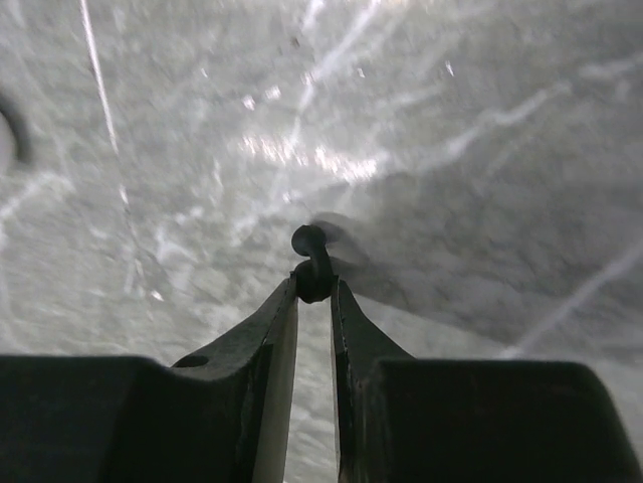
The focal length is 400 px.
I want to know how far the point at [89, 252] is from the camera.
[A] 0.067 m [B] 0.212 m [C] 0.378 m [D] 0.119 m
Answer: [B]
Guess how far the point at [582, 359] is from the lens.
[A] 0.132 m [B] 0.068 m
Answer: [A]
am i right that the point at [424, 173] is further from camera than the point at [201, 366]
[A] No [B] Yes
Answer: [B]
